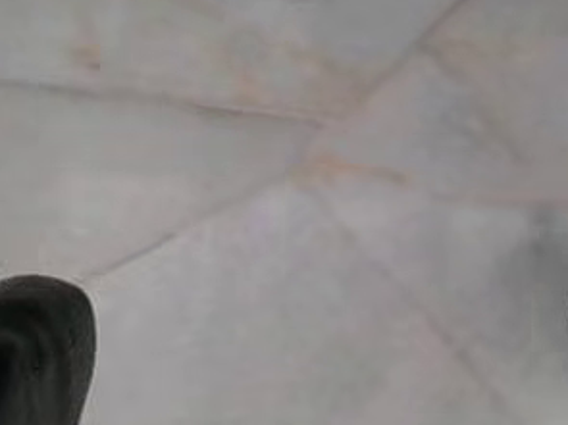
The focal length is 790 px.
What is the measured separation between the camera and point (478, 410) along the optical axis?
62.8 centimetres

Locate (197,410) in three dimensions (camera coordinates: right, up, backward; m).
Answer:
(-0.073, -0.169, -0.662)

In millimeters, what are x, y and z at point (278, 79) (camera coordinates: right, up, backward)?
(-4, 110, -666)

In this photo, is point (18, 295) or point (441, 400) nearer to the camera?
point (18, 295)

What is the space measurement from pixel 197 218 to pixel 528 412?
1.037ft

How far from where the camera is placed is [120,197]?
2.227 feet

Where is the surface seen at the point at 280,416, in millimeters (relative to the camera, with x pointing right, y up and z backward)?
(-3, -172, -654)

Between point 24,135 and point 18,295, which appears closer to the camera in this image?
point 18,295

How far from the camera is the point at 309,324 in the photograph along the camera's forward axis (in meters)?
0.655

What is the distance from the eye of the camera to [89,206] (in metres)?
0.682

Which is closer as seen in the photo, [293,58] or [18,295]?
[18,295]

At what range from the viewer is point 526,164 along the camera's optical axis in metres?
0.632

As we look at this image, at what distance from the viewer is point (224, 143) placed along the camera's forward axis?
0.672 m

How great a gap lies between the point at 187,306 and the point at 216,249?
0.180 ft

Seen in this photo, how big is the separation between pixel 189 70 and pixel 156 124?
5.3cm

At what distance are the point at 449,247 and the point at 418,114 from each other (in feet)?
0.365

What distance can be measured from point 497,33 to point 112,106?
32.6cm

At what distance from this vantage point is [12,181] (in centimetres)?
69.4

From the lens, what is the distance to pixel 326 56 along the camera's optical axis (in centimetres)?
66.1

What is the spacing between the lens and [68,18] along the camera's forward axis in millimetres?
688

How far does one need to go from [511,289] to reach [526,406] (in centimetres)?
9.5
